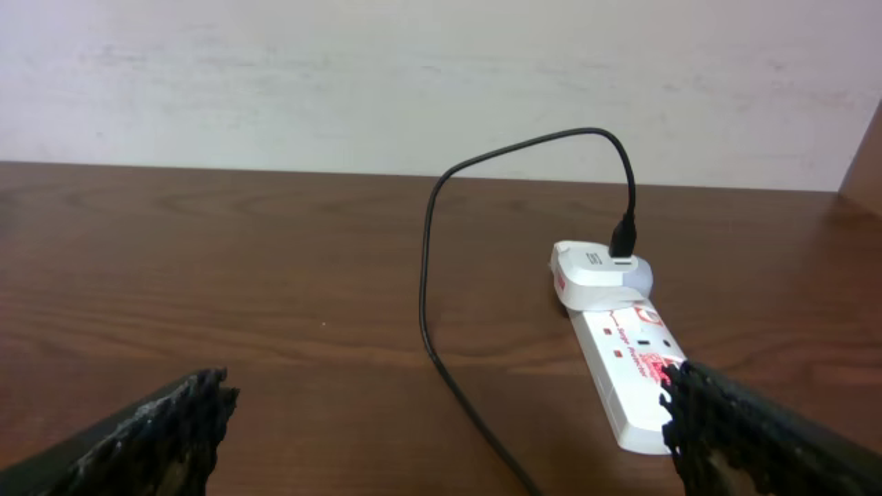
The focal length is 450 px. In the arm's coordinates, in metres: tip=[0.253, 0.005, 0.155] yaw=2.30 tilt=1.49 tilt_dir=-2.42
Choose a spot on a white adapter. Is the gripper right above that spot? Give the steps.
White adapter: at (601, 283)
Spot straight below the gripper: below the image
Gap right in the image ≈ 0.123 m
Gap up in the image ≈ 0.213 m
Image right, in the arm's axes = (cos(yaw), sin(yaw)) = (cos(2.30), sin(2.30)) = (-0.666, 0.746)
Image up, in the arm's axes = (-sin(yaw), cos(yaw)) = (-0.746, -0.666)
Move = gap right × image right + gap up × image up = 0.123 × (-0.666, 0.746) + 0.213 × (-0.746, -0.666) = (-0.241, -0.050) m
Goal = tip + move = (0.253, 0.005) + (-0.241, -0.050) = (0.012, -0.045) m
Distance to move = √((-0.241)² + (-0.050)²) = 0.246 m
Lined up (within 0.02 m)? 0.246 ≥ 0.02, so no
